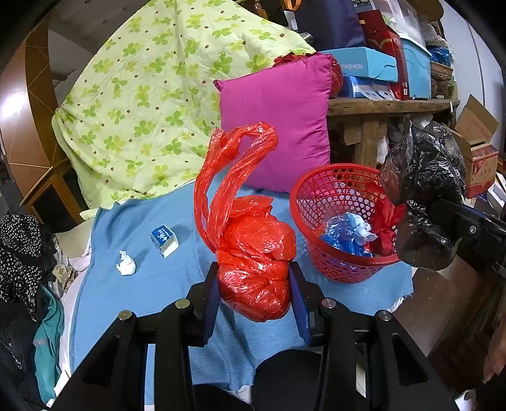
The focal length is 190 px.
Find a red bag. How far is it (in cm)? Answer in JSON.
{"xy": [253, 246], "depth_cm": 10.7}
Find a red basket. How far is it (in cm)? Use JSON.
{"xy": [331, 190], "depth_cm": 39.3}
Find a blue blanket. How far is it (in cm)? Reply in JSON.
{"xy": [239, 344], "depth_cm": 27.2}
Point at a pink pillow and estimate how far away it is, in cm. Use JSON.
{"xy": [287, 96], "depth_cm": 37.1}
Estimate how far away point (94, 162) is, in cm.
76.7
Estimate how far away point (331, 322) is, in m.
0.07
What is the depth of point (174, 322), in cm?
6.3
